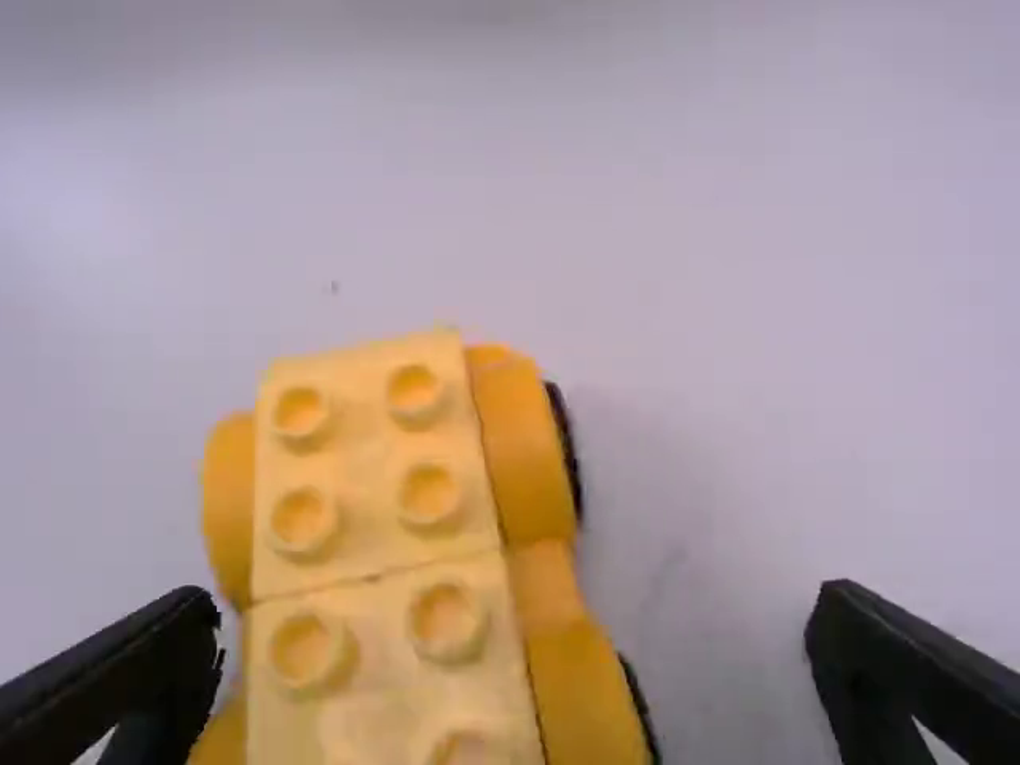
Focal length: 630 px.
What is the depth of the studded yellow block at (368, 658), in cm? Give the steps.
Physical size ≈ 3.1 cm
Edges: (251, 658), (523, 658)
Size in pixels = 523 − 251 = 272 px
Distance = focal length × physical size ÷ size in pixels = 630 × 3.1 ÷ 272 = 7.2 cm
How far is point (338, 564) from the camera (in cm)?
7.8
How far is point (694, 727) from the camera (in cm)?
10.0
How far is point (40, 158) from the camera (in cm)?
20.3
